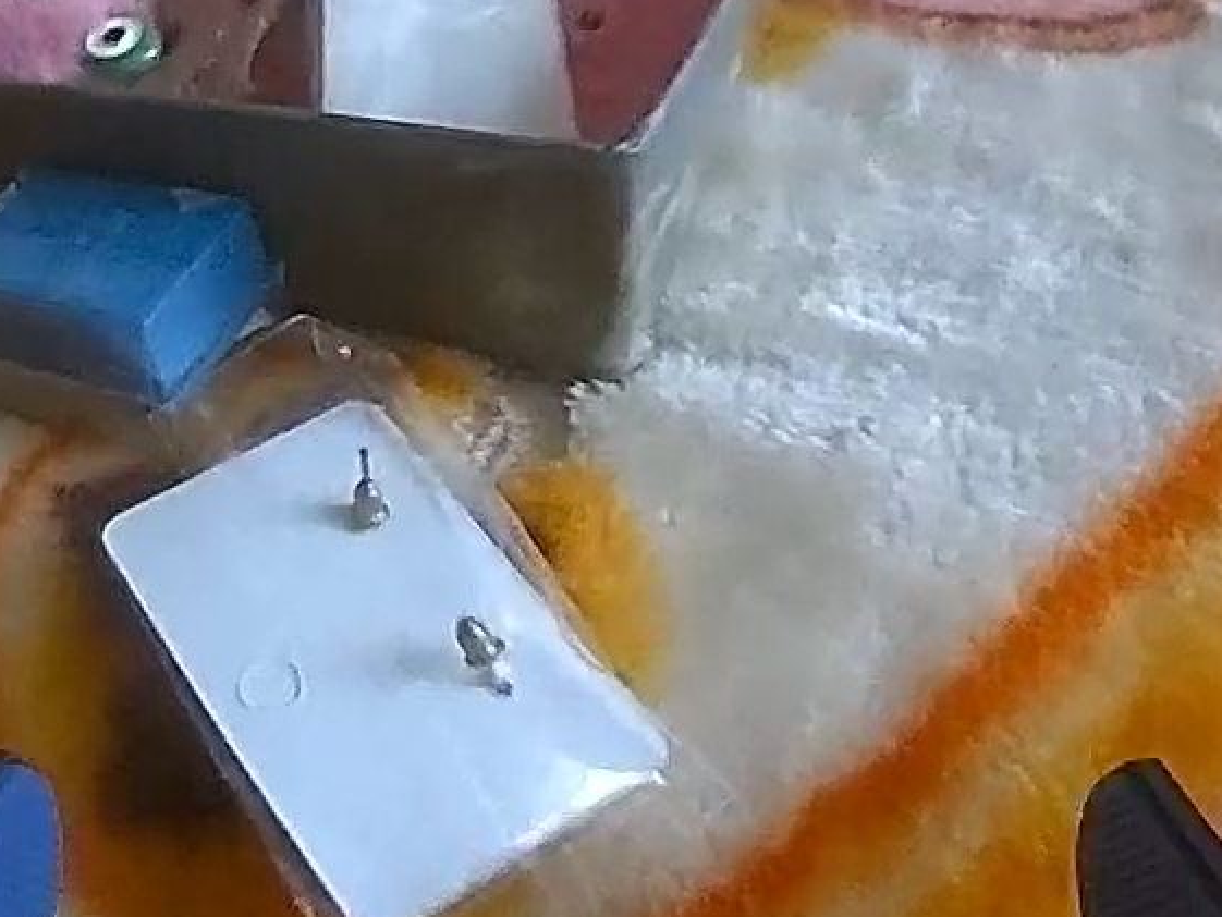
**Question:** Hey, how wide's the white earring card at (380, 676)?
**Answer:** 4.0 centimeters.

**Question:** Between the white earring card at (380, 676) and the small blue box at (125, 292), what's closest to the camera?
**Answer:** The white earring card.

